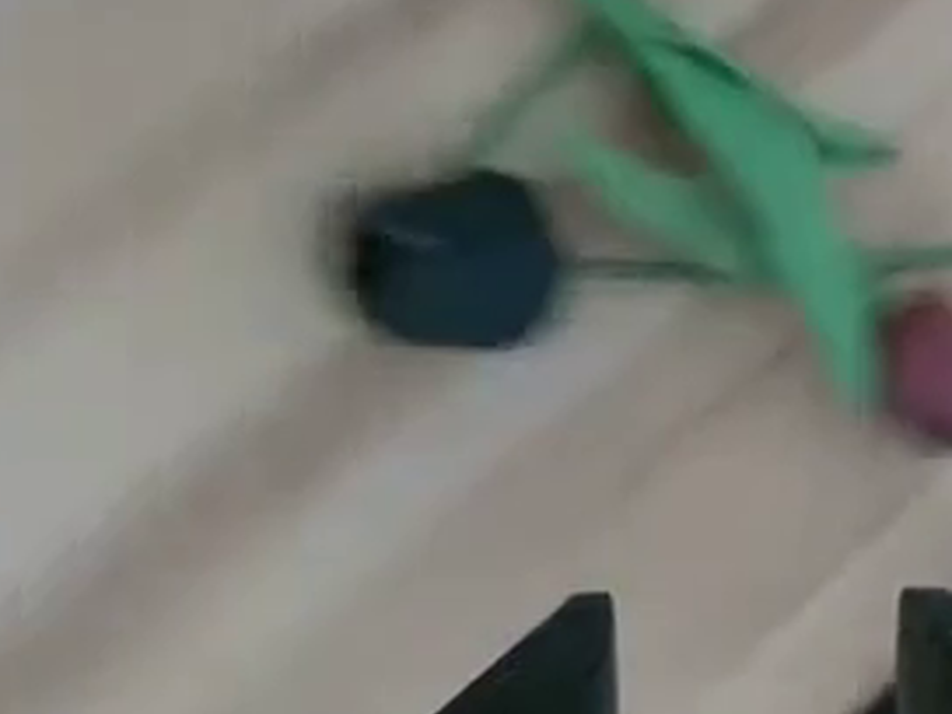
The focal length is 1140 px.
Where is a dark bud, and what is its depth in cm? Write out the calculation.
Pixel: (453, 260)
Edges: (348, 259), (568, 259)
Span in pixels = 568 - 348 = 220 px
Physical span ≈ 4.3 cm
Depth = focal length * physical span / span in pixels = 1140 * 4.3 / 220 = 22.3 cm
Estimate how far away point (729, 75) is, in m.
0.235
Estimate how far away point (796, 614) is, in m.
0.307
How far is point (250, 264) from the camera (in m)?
0.217
